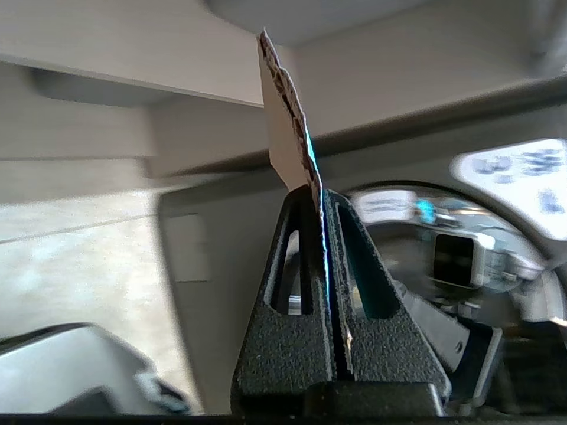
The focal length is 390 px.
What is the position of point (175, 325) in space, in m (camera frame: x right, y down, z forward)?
(-0.285, 0.297, 1.000)

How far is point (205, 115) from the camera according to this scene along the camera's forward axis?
83.3 cm

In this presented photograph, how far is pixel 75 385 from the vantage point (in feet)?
1.659

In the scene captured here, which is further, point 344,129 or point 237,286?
point 237,286

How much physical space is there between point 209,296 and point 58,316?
0.319 m

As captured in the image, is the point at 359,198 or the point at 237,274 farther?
the point at 237,274

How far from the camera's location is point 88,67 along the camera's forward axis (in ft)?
1.299

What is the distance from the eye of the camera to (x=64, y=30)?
375 mm

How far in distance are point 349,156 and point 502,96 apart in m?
0.259

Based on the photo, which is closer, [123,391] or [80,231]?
[123,391]

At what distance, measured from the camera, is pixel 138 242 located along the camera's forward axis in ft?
3.059

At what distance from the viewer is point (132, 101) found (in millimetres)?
840

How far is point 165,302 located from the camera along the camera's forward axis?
982 millimetres

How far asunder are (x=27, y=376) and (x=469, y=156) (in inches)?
26.63

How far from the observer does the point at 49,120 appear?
0.756 meters

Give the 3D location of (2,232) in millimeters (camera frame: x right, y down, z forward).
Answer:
(-512, 36, 690)

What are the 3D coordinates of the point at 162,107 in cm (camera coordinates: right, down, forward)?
(-27.7, -24.2, 87.8)

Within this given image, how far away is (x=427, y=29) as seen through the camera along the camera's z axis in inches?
23.70

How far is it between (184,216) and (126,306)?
24.6cm

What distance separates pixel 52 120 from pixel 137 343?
20.86 inches

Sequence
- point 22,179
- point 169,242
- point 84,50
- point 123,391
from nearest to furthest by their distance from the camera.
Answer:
point 84,50 < point 123,391 < point 22,179 < point 169,242

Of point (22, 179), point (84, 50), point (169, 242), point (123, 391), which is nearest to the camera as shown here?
point (84, 50)

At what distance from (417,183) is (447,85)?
15.6 cm
